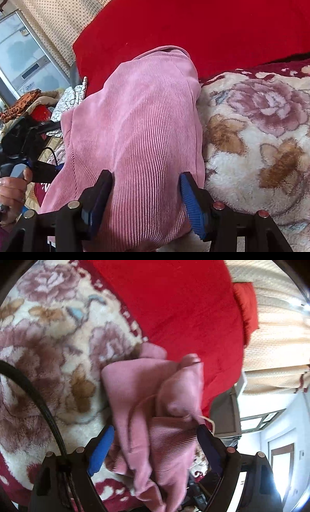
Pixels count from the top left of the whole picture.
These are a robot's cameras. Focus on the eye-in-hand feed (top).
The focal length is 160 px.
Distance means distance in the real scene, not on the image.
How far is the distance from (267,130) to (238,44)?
0.293 meters

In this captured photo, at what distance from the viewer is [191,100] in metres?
0.166

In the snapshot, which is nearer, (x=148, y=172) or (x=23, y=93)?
(x=148, y=172)

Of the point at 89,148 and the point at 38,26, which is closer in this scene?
the point at 89,148

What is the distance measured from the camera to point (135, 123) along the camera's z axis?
13.8cm

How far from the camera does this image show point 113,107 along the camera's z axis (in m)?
0.178

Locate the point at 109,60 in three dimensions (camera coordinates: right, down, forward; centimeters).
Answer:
(-20.3, -30.1, 66.4)

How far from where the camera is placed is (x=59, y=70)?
1.193 m

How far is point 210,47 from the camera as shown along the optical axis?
1.264 ft

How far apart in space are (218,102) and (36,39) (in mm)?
1589

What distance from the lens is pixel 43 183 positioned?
17.98 inches

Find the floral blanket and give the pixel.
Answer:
(284, 144)

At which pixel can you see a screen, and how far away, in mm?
(17, 59), 891 mm

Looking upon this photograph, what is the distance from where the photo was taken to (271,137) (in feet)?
0.480

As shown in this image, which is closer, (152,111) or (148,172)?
(148,172)

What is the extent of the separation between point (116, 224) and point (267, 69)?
0.367 m

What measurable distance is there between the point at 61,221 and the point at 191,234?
0.379ft

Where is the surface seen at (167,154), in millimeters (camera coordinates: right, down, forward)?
(9, 21, 119)

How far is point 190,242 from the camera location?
0.376ft
